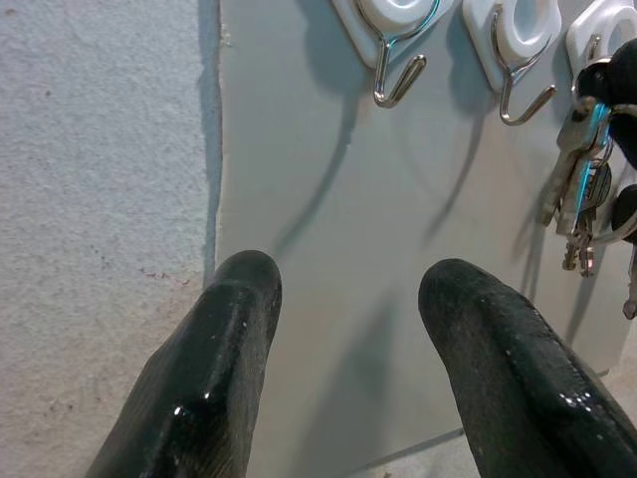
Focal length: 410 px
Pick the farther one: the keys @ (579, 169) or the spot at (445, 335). Farther: the keys @ (579, 169)
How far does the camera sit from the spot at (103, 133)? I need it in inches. Close to 4.3 inches.
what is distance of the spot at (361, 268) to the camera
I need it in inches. Approximately 6.3 inches.
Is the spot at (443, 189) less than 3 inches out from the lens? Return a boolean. false
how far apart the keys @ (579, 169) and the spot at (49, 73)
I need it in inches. About 6.4 inches.
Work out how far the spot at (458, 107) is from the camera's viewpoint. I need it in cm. The spot at (458, 107) sits about 15.9 centimeters away.
